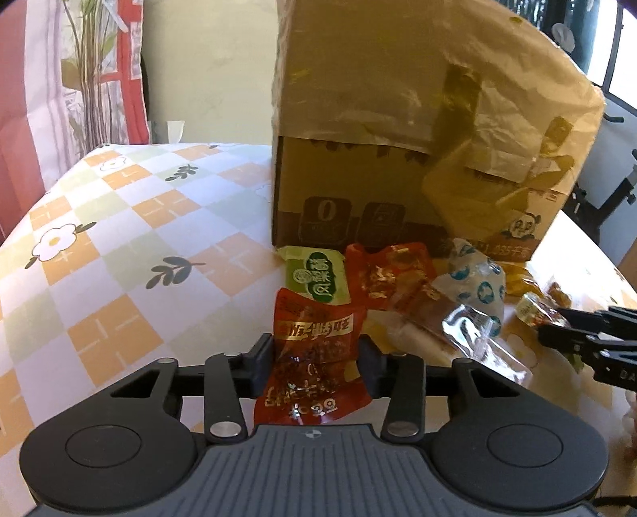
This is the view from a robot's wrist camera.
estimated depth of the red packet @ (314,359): 13.8 centimetres.
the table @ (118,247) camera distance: 21.7 centimetres.
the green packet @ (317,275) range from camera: 20.3 centimetres.
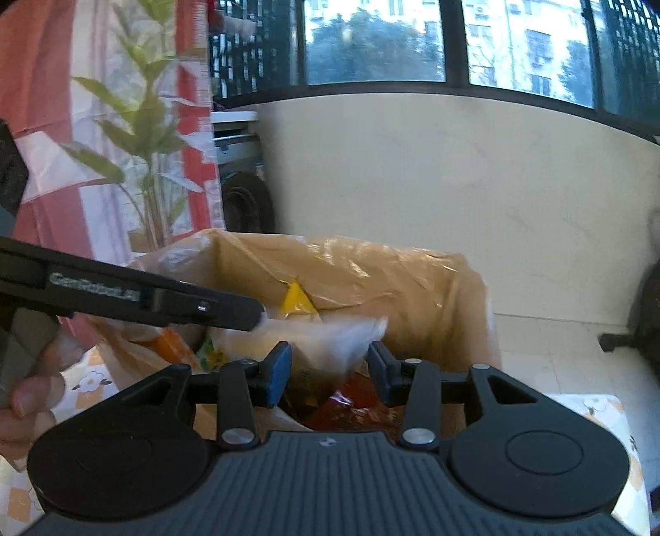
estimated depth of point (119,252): 54.2 centimetres.
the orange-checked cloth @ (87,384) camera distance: 37.7 centimetres.
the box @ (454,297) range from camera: 22.8 centimetres.
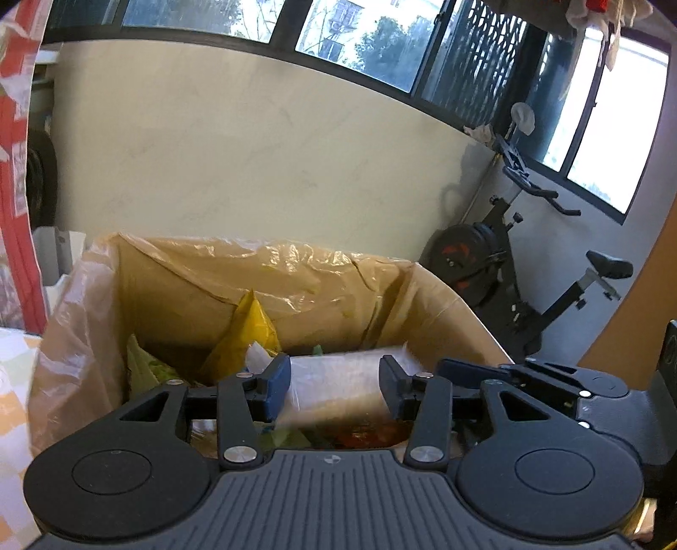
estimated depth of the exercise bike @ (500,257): 140.2 centimetres.
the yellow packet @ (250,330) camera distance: 25.9 centimetres.
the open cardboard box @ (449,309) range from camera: 27.4 centimetres.
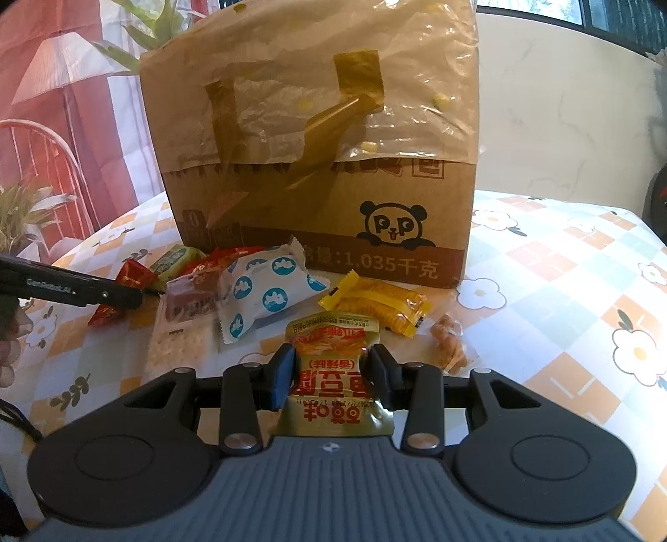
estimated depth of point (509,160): 119.4 centimetres.
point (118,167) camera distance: 51.4 centimetres.
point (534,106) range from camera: 100.3 centimetres.
